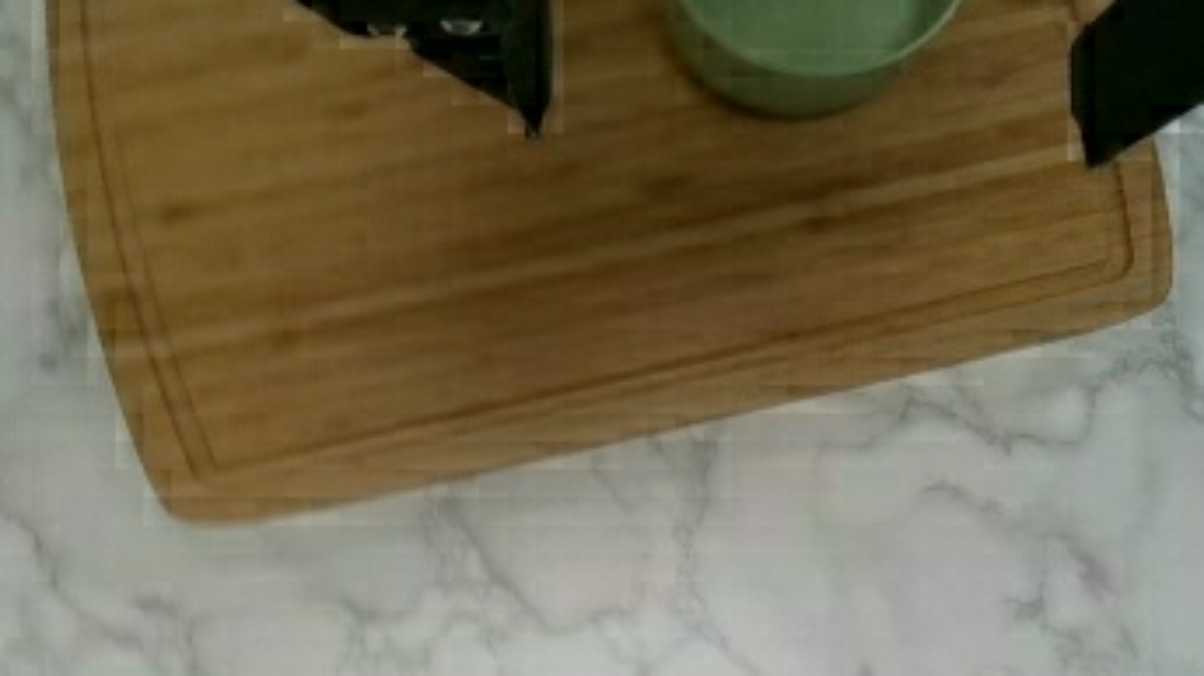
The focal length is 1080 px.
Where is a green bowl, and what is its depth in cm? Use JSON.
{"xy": [813, 5], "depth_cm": 44.1}
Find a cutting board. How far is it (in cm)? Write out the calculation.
Location: (607, 288)
Endpoints: (75, 227), (1167, 227)
Span in pixels = 1167 − 75 = 1092 px
True span ≈ 42.9 cm
Distance from the camera = focal length × true span / span in pixels = 1080 × 42.9 / 1092 = 42.4 cm
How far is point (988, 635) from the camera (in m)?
0.420
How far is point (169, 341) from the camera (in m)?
0.411
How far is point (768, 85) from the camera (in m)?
0.402
